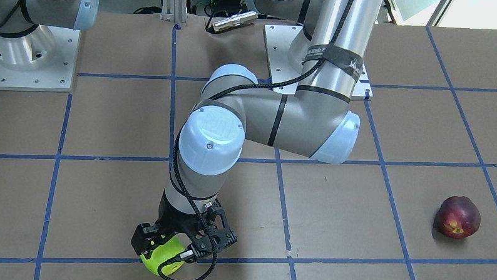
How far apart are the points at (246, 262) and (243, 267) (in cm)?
1.2
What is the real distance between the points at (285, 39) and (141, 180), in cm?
56.8
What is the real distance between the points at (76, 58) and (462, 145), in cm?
96.4
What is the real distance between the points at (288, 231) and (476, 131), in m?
0.556
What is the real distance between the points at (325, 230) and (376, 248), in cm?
10.6
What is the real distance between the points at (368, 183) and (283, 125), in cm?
46.3
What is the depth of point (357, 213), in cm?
92.1
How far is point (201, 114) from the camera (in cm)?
52.9
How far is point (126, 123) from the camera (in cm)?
101.8
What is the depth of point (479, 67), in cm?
116.2
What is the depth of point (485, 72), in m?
1.156
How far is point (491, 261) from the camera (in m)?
0.884
